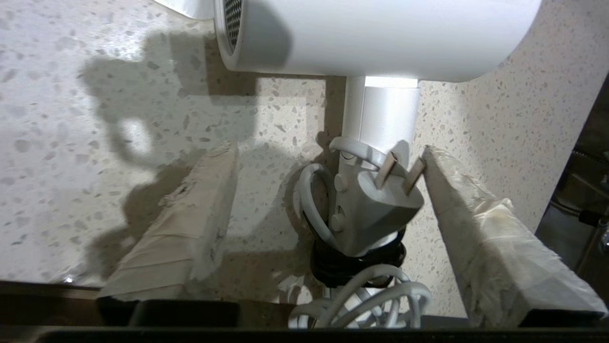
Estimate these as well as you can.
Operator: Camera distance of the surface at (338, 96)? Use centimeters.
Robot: Estimated at 26.5 cm.
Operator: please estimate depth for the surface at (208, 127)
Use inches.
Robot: I'd say 9.4 in.
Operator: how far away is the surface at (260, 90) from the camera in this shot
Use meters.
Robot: Somewhere near 0.246 m.
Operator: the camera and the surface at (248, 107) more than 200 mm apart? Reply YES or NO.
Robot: YES
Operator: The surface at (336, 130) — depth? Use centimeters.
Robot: It's about 27.1 cm away.
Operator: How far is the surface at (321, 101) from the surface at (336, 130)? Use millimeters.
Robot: ~29 mm
